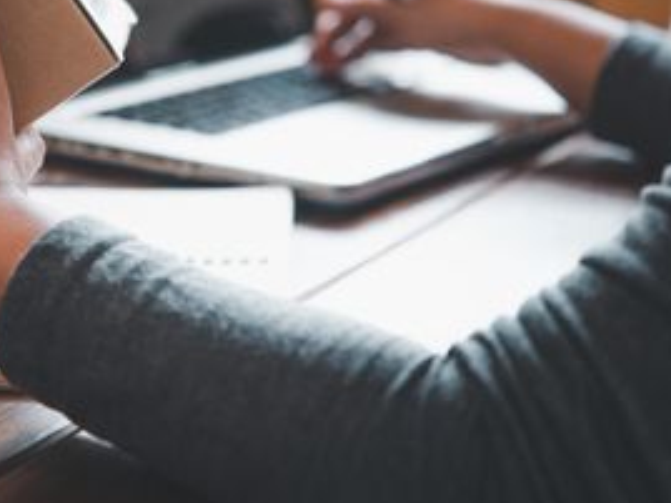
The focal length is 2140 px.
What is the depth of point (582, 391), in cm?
74.4
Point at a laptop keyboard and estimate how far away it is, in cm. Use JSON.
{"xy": [236, 101], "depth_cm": 118.6}
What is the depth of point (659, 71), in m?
1.125
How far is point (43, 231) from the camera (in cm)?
80.8
